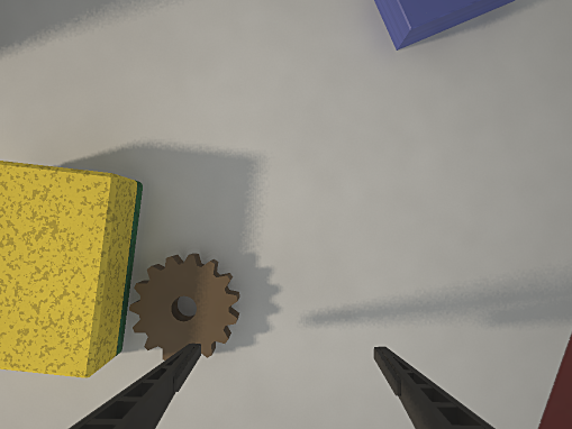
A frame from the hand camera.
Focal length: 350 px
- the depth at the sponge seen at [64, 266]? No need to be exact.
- ~151 mm.
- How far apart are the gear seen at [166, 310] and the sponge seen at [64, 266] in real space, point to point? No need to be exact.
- ~49 mm.
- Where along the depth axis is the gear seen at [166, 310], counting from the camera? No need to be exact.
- ~171 mm.
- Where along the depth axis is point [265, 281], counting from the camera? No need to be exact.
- ~183 mm.
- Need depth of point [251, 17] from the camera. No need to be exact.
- ~188 mm.
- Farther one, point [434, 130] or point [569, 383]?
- Point [569, 383].
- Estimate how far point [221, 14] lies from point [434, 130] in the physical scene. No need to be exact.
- ~131 mm.
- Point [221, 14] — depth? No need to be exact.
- ~187 mm.
